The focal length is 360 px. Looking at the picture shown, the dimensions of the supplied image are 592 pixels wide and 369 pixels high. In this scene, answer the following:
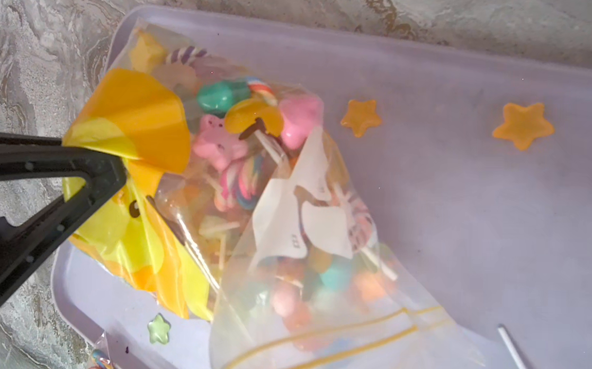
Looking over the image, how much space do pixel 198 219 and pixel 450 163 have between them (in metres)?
0.146

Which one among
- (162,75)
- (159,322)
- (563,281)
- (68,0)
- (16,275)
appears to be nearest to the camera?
(16,275)

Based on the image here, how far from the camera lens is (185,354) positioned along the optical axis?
25.7 centimetres

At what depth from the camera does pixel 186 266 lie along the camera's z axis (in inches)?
5.33

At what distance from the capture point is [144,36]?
162 mm

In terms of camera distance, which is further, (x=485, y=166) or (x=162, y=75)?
(x=485, y=166)

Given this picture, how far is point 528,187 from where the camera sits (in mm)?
206

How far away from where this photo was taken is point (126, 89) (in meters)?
0.140

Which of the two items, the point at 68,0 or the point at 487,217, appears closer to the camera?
the point at 487,217

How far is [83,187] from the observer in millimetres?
127

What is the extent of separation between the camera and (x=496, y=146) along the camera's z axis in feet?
0.693

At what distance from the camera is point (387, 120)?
0.227 meters

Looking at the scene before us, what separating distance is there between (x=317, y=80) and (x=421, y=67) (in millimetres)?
58

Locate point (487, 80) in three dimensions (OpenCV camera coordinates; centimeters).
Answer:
(9.4, -5.0, 21.5)

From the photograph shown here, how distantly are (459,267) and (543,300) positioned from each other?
0.115ft

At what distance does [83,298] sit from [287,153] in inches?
10.33

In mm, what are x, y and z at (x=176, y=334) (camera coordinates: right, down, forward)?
(-93, 109, 260)

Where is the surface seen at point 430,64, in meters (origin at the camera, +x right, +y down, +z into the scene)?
(0.070, -0.061, 0.222)

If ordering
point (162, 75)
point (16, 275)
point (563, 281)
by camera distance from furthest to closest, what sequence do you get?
1. point (563, 281)
2. point (162, 75)
3. point (16, 275)

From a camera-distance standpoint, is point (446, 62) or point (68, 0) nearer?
point (446, 62)

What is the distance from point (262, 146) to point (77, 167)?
73 millimetres

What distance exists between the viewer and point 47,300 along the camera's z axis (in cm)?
30.8

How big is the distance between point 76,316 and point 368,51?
12.25 inches
